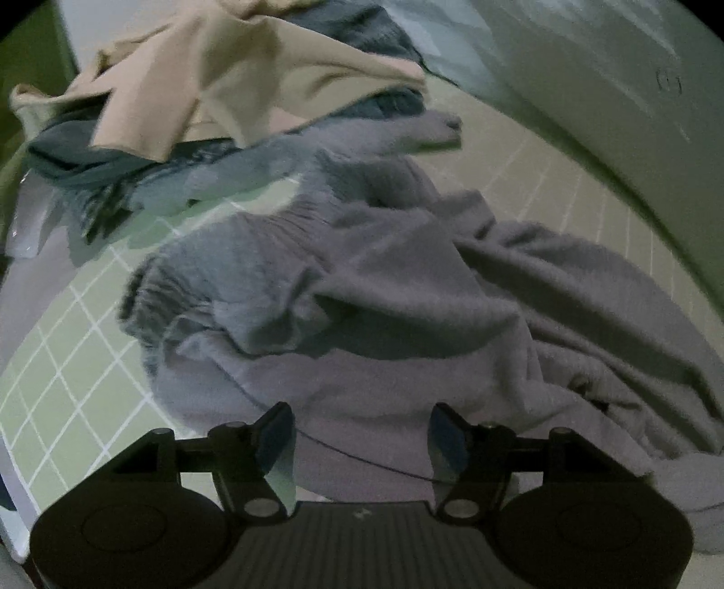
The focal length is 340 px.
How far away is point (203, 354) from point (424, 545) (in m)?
0.16

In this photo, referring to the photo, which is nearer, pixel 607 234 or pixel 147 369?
pixel 147 369

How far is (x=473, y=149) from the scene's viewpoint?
0.951 feet

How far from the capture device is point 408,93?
246 millimetres

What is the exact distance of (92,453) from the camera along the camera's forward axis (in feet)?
0.48

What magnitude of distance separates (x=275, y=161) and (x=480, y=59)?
1.016 feet

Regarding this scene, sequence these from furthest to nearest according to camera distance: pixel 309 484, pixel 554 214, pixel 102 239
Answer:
pixel 554 214, pixel 102 239, pixel 309 484

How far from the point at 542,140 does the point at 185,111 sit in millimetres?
384

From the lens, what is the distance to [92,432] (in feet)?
0.49

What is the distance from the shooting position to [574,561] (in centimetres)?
3.8

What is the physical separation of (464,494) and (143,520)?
6.6 cm

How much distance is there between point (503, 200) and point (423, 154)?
0.08 meters

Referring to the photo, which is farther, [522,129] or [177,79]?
[522,129]

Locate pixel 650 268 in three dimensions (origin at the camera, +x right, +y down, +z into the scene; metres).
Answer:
(0.298, -0.063, 0.252)

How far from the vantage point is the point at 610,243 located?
25.6 cm

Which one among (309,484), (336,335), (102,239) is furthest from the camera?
(102,239)

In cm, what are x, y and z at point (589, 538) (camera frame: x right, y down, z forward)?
(4.1, 3.8, 4.2)

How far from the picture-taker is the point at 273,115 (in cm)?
22.1

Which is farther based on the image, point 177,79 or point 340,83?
point 340,83

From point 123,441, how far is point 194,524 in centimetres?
15.5

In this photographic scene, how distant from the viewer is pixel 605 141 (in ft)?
0.87

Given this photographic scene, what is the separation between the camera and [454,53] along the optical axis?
318 millimetres

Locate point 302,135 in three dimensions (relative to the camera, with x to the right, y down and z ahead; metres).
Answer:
(-0.051, -0.157, 0.237)
